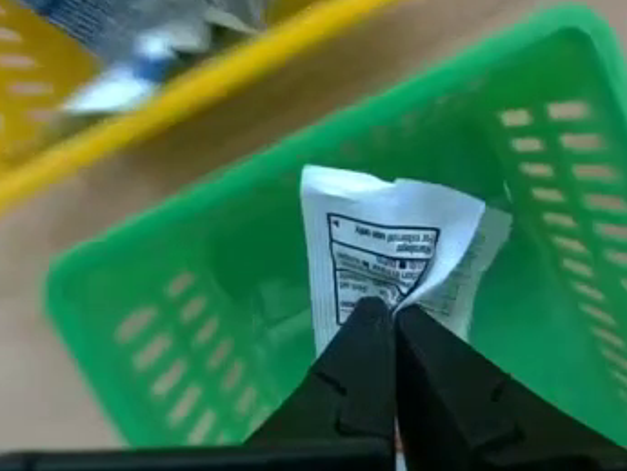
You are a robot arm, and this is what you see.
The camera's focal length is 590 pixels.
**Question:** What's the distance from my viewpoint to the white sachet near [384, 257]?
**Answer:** about 4.3 inches

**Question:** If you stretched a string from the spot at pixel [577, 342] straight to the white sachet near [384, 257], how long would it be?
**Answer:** about 3.5 inches

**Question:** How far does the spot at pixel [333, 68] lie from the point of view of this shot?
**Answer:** about 6.1 inches

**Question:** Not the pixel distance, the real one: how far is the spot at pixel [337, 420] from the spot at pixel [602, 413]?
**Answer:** about 5.5 inches

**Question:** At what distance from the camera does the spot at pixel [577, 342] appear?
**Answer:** about 6.6 inches

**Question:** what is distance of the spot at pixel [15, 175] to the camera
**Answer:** about 4.2 inches

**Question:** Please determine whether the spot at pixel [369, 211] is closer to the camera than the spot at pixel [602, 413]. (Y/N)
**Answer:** Y

